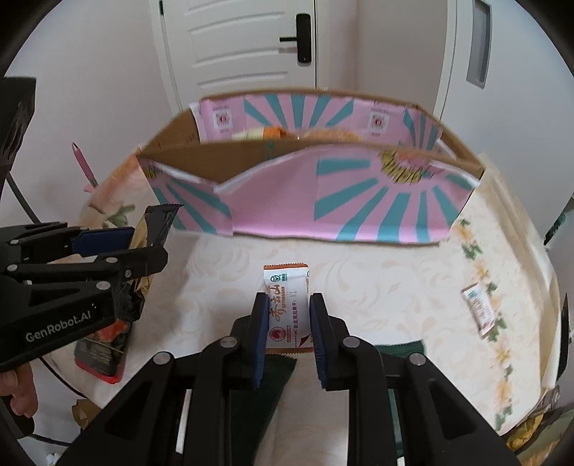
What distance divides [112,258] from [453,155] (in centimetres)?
28.8

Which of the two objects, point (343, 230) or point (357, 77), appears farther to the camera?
point (357, 77)

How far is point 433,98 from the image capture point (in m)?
0.25

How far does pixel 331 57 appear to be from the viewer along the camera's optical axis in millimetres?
730

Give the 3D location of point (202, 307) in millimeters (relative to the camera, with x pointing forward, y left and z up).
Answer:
(173, 73, -54)

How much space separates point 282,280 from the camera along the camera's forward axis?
12.2cm

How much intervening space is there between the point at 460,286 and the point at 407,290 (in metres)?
0.07

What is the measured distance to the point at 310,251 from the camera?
204 millimetres

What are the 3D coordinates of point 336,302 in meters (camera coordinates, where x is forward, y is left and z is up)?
(0.172, -0.040, -0.046)

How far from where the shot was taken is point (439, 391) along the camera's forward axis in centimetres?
4.4

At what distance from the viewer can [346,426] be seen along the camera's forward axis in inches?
4.28

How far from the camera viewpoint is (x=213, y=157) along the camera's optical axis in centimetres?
15.1

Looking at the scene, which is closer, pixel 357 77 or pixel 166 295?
pixel 166 295

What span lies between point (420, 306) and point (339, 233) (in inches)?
4.01

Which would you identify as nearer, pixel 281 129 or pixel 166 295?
pixel 166 295

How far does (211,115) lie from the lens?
26.9 centimetres

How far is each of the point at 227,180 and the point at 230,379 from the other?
0.473 ft

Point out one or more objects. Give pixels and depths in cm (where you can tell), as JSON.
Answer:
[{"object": "cardboard box", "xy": [323, 200], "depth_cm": 17.5}, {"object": "worktop", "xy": [478, 308]}]
